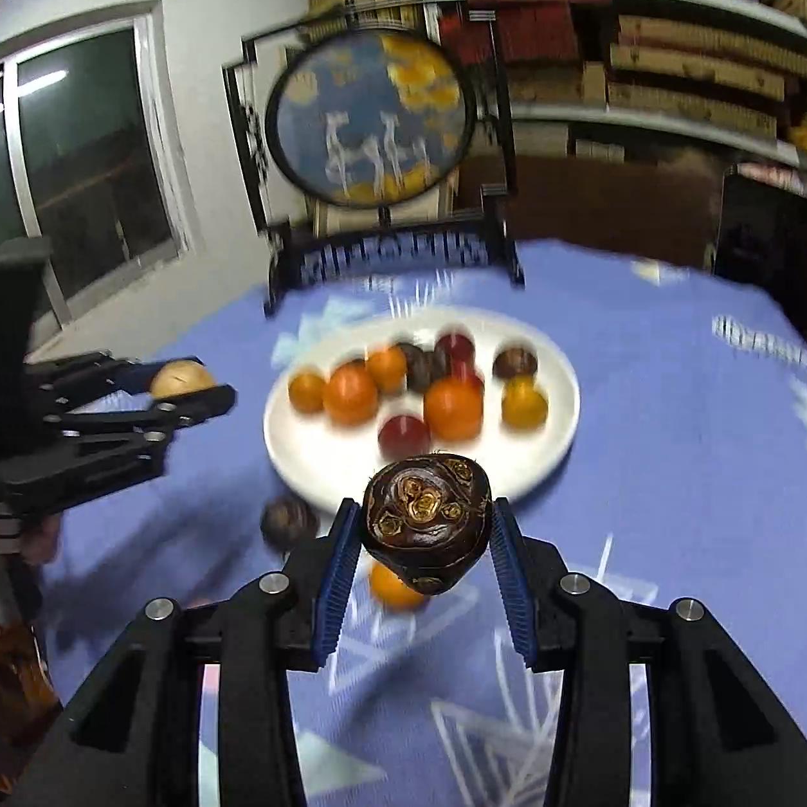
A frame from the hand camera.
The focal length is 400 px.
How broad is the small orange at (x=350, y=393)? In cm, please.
4.6 centimeters.

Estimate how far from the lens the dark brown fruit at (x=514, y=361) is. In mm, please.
340 millimeters.

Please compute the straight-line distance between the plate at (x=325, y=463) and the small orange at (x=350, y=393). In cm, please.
5.9 centimeters.

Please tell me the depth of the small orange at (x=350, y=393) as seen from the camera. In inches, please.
12.3 inches.

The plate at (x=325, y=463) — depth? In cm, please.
30.3 centimeters.

